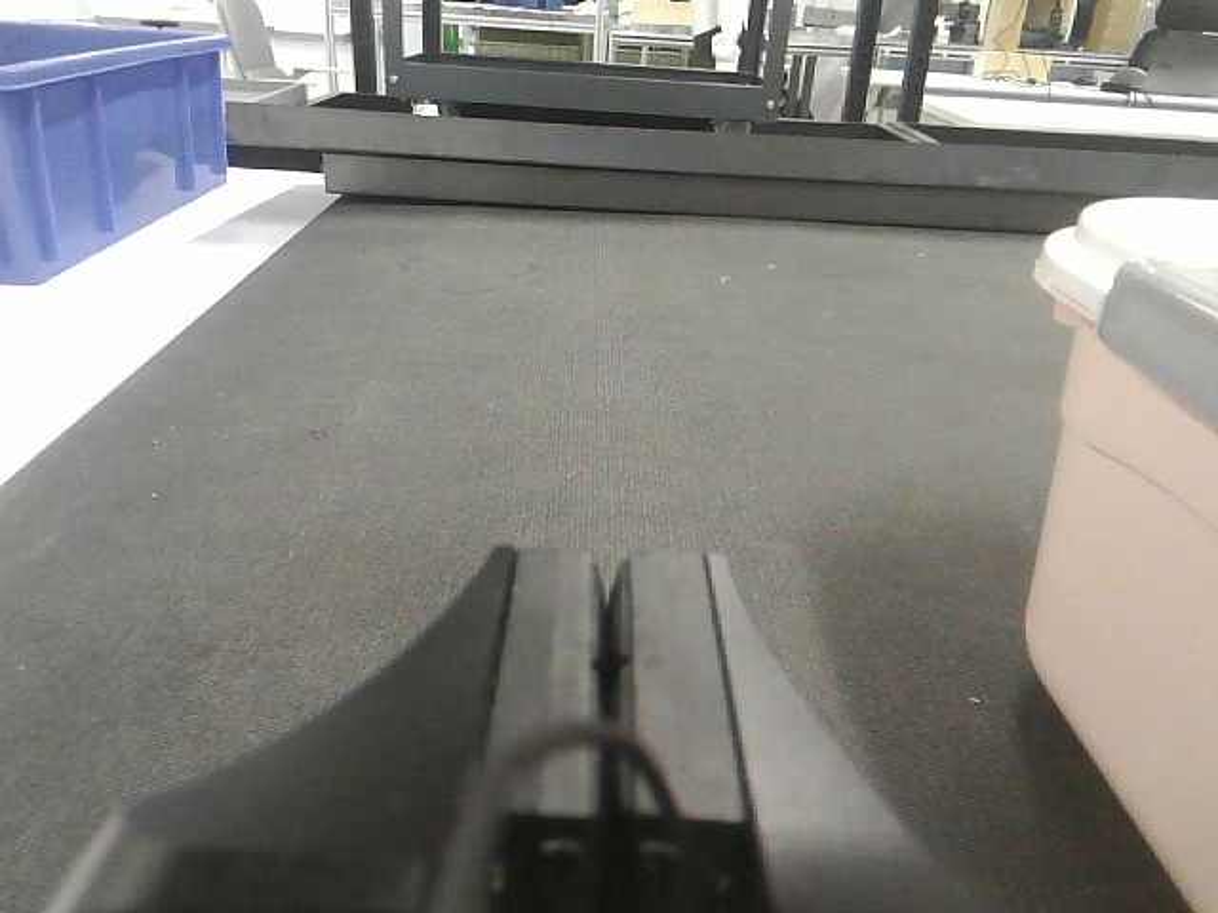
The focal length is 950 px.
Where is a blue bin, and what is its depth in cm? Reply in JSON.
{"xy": [111, 113], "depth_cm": 78.2}
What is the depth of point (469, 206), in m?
0.929
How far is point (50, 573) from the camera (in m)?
0.357
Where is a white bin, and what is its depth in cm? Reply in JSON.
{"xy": [1123, 603], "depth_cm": 25.7}
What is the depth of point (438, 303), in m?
0.678
